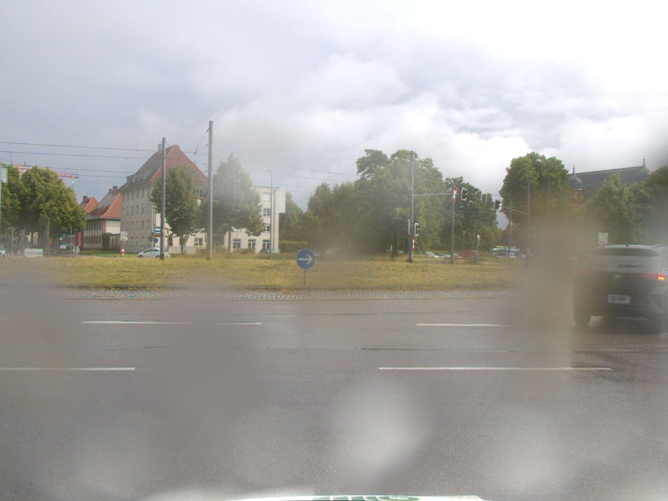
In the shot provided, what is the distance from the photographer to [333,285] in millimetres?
19676

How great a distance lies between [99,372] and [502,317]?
8.89 meters

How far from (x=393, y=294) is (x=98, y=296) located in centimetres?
753

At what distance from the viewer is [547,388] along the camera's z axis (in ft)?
24.0

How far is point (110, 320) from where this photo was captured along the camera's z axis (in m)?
12.5

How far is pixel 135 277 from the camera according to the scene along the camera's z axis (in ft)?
68.6

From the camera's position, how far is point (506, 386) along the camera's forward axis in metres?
7.35

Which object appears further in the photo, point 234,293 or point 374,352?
point 234,293

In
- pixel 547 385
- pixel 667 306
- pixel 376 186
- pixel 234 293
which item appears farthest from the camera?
pixel 376 186

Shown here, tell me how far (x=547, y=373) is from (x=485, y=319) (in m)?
5.36

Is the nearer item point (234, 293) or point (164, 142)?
point (234, 293)

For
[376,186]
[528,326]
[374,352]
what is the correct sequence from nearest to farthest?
[374,352] < [528,326] < [376,186]

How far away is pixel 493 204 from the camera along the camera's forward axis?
6438 cm

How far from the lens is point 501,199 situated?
65541 mm

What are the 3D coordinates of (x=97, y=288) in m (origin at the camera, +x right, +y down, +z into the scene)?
(-6.34, 0.97, 18.04)

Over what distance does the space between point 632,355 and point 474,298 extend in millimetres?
8547

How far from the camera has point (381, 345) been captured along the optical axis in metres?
10.1

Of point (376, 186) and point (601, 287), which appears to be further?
point (376, 186)

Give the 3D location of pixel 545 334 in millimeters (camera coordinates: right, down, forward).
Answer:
(3575, 1348, 11395)

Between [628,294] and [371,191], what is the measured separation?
6721cm

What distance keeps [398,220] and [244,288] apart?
58536mm

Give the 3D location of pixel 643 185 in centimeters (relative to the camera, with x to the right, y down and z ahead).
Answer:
(2820, -567, 6158)

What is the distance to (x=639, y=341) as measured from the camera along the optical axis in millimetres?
11897
